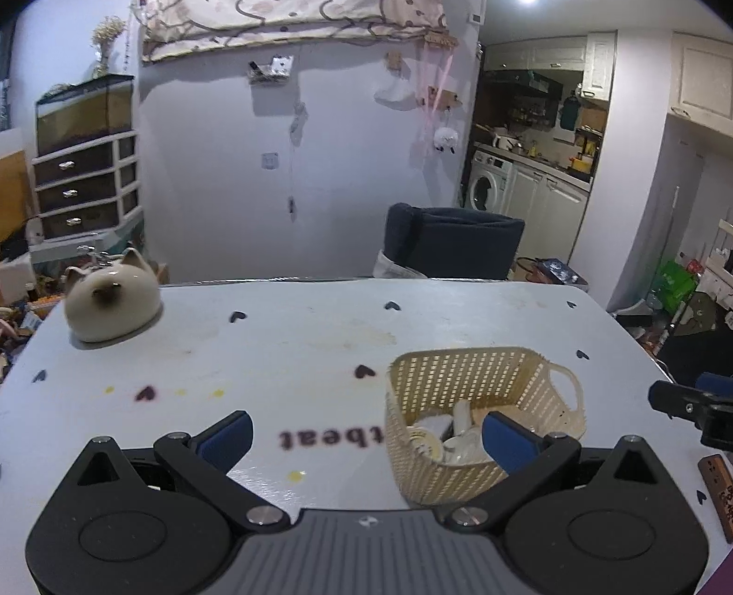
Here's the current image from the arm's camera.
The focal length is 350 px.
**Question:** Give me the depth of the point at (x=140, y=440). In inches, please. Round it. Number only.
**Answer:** 12

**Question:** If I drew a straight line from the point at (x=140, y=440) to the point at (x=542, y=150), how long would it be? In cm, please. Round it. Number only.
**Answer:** 335

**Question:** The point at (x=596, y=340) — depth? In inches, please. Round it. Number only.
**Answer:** 23

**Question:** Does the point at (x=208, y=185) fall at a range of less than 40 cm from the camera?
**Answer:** no

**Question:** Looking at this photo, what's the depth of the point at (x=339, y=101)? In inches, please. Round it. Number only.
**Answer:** 40

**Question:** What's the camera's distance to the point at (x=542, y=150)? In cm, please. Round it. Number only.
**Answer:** 266

